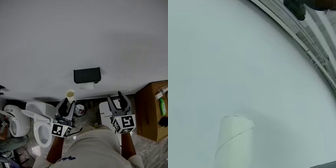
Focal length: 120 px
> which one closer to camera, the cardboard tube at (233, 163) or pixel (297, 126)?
cardboard tube at (233, 163)
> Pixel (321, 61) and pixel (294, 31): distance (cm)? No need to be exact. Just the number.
83
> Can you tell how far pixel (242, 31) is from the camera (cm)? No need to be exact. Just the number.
72
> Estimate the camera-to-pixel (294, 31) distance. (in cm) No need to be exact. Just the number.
152
